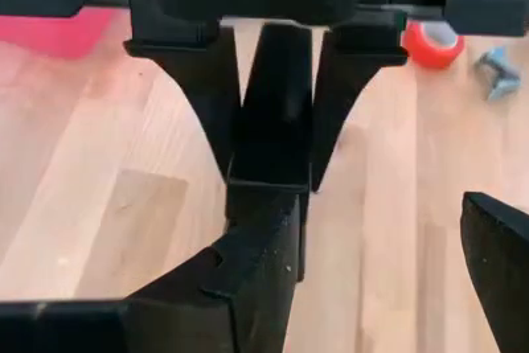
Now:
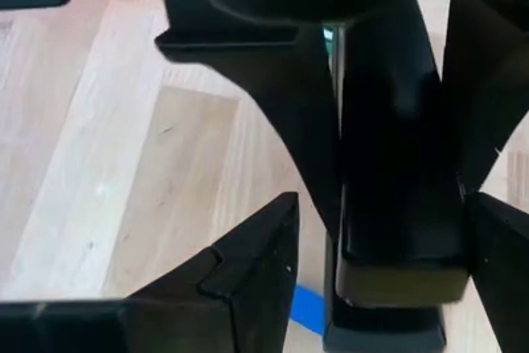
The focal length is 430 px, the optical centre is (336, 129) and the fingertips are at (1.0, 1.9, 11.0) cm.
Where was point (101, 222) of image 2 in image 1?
[59, 288]
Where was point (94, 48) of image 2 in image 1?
[63, 137]
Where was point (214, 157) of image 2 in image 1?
[164, 232]
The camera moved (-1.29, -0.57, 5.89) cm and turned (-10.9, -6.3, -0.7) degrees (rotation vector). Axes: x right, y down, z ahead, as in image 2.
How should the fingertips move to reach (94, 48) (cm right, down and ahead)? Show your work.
Match in image 1: (63, 137)
Lens distortion: small
With the camera's turn undone = (63, 137) rotated by (10.9, 6.3, 0.7) degrees = (122, 53)
Parallax in x = 122 − 94 = 28 px
Pixels from centre = 122 − 336 = -214 px
Depth = (focal length × move right − pixels from centre × move ahead) / parallax = (430 × (-1.29) − (-214) × 5.89) / 28 = (-554.7 − (-1260.46)) / 28 = 705.76 / 28 = 25.2 cm
Right of the camera ≈ -14.4 cm
Down from the camera ≈ -4.8 cm
From the fingertips = (right, down, depth) − fingertips = (-14.4, -4.8, 25.2) − (1.0, 1.9, 11.0) = (-15.4, -6.7, 14.2) cm
Is that point where the fingertips would close? no
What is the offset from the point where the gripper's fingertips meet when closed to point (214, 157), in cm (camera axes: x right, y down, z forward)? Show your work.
Match in image 1: (164, 232)
Lens distortion: small
With the camera's turn undone = (164, 232) rotated by (10.9, 6.3, 0.7) degrees = (220, 144)
Parallax in y = 144 − 157 = -13 px
Pixels from centre = 144 − 129 = 15 px
Depth = (focal length × move down − pixels from centre × move ahead) / parallax = (430 × (-0.57) − 15 × 5.89) / (-13) = (-245.1 − 88.35) / (-13) = -333.45 / (-13) = 25.6 cm
Right of the camera = (x − centre x) × depth / focal length = (214 − 336) × 25.6 / 430 = -7.3 cm
Down from the camera = (y − centre y) × depth / focal length = (157 − 129) × 25.6 / 430 = 1.7 cm
From the fingertips = (right, down, depth) − fingertips = (-7.3, 1.7, 25.6) − (1.0, 1.9, 11.0) = (-8.3, -0.2, 14.6) cm
Is that point where the fingertips would close? no
